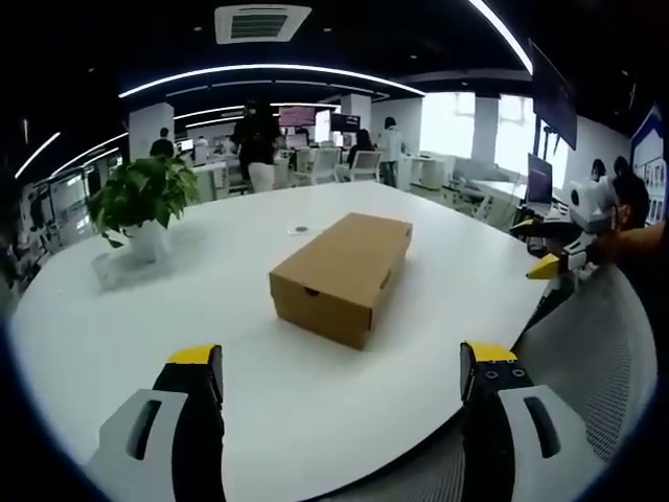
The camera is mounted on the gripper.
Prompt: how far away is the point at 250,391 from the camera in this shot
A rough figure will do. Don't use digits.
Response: twenty-two centimetres

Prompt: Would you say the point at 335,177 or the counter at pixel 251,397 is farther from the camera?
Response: the point at 335,177

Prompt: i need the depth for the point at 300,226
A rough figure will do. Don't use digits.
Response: sixty-nine centimetres

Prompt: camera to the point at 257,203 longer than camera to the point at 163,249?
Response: yes

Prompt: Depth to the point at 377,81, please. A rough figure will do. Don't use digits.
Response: four hundred ten centimetres

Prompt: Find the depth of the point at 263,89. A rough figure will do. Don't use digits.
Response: four hundred fifty-four centimetres

